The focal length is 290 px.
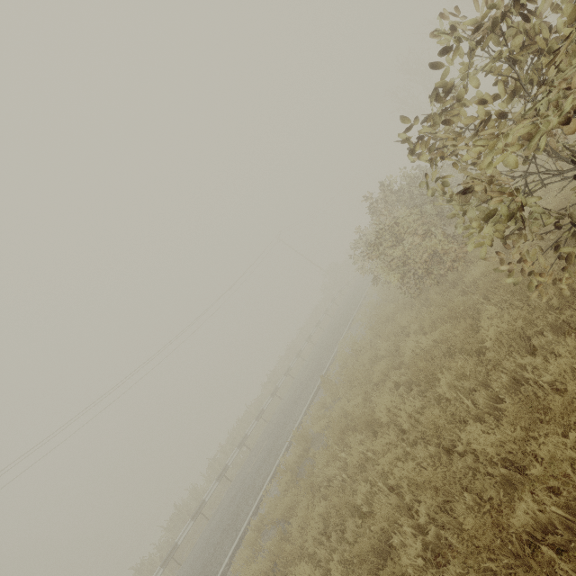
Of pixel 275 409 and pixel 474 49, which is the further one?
pixel 275 409

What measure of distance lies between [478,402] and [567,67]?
13.7ft

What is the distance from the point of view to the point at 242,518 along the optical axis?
10148mm

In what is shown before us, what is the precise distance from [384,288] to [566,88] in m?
11.5

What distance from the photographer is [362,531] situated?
185 inches

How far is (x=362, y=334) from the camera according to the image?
13625 millimetres

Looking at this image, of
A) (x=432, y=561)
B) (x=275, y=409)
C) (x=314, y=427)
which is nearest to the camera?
(x=432, y=561)

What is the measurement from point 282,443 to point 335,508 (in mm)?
6760

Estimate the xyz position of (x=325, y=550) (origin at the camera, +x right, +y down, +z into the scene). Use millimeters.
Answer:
(661, 4640, 5094)

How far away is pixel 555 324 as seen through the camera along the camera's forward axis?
4172mm

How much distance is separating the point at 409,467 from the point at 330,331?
1667cm

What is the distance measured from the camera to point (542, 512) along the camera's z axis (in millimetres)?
2979

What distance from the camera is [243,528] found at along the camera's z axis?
9.52 m

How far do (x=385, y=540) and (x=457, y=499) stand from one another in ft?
4.88

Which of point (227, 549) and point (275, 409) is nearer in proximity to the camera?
point (227, 549)

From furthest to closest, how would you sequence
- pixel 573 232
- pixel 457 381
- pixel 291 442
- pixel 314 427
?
pixel 291 442 > pixel 314 427 > pixel 457 381 > pixel 573 232

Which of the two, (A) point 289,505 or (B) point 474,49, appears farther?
(A) point 289,505

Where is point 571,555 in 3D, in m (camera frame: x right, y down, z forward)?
(2.54, 2.39, 2.57)

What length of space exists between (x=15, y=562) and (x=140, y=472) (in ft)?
89.1
